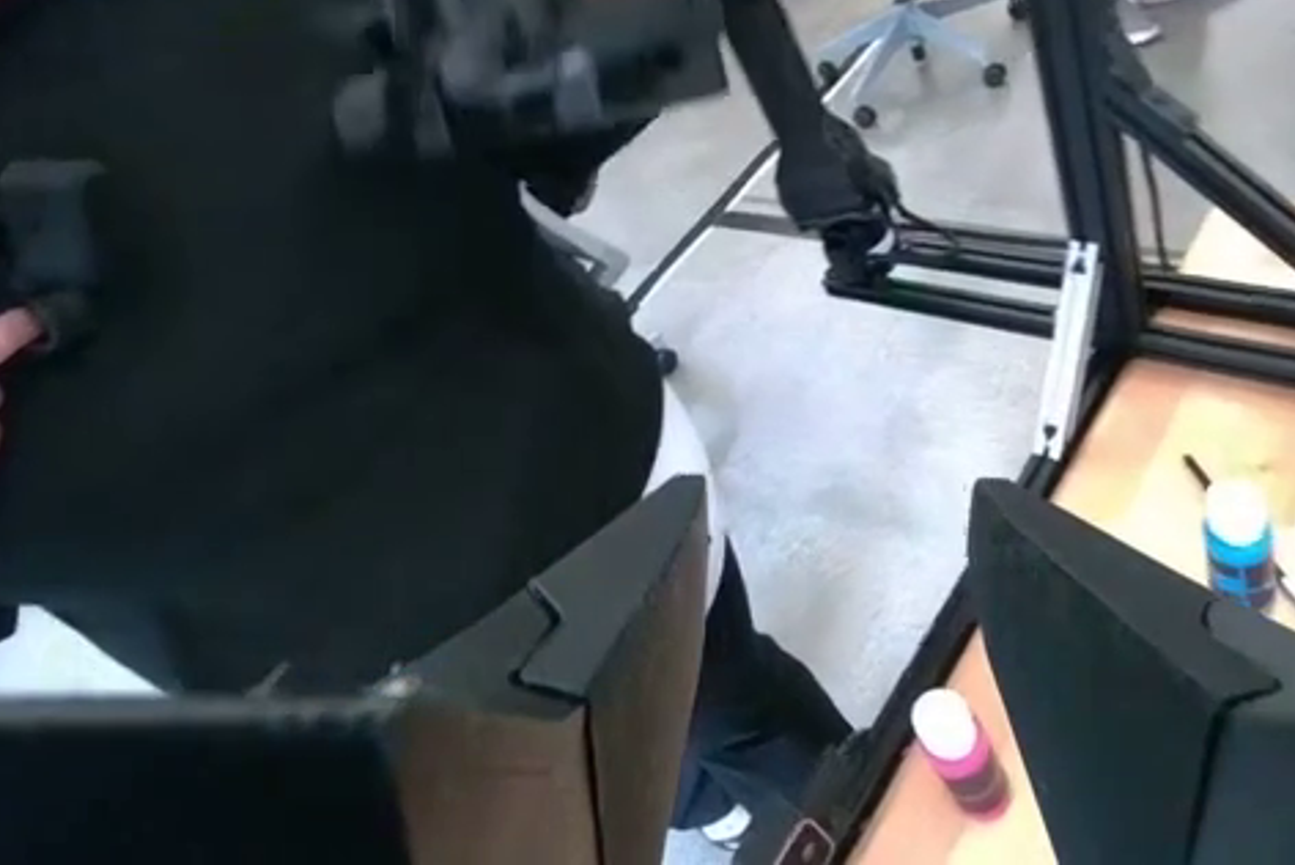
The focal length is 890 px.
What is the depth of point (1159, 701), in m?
0.065
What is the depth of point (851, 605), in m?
1.581
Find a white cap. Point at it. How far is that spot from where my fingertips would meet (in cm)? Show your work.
Where the fingertips would meet: pixel (850, 514), depth ≈ 10.9 cm
White cap: pixel (942, 715), depth ≈ 43.5 cm
Forward = object depth − fingertip depth = 43.5 − 10.9 = 32.6 cm
Right of the fingertips ≈ 7.7 cm
Down from the fingertips ≈ 15.4 cm
Total distance = √(forward² + right² + down²) = √(32.6² + 7.7² + 15.4²) = 36.9 cm
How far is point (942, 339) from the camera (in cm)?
195.8
